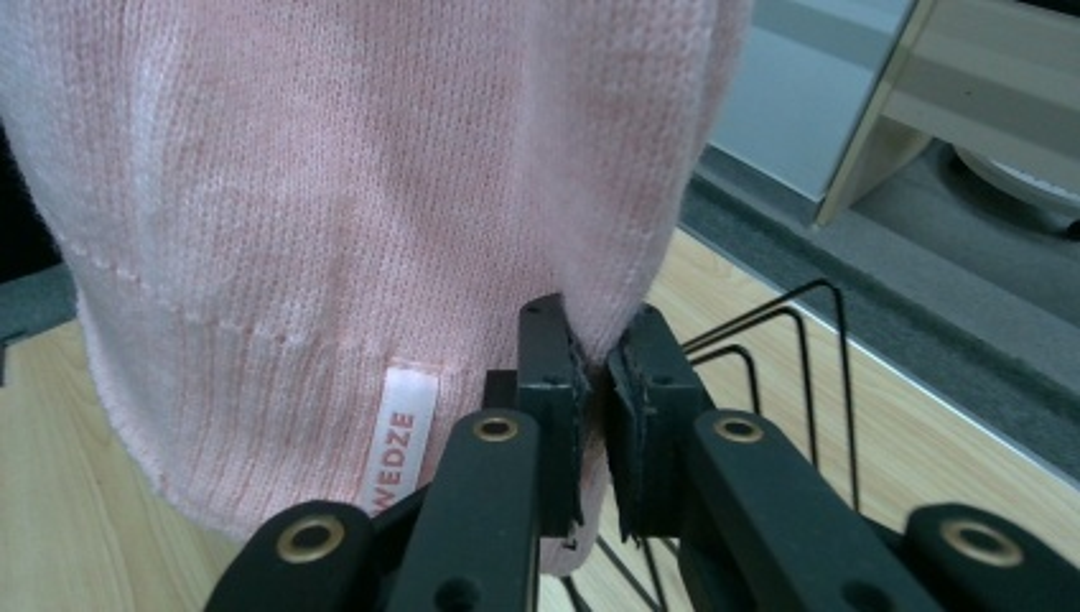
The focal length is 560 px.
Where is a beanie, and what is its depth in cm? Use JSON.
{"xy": [319, 192], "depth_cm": 11.8}
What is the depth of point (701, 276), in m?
0.478
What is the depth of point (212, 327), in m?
0.122
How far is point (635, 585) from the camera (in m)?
0.311
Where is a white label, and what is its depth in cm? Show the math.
Pixel: (401, 439)
Endpoints: (372, 434), (427, 446)
Span in the image = sqrt((427 - 372)^2 + (446 - 434)^2) = 56 px
Physical span: about 1.4 cm
Distance from the camera = focal length * physical span / span in the image = 560 * 1.4 / 56 = 14.0 cm
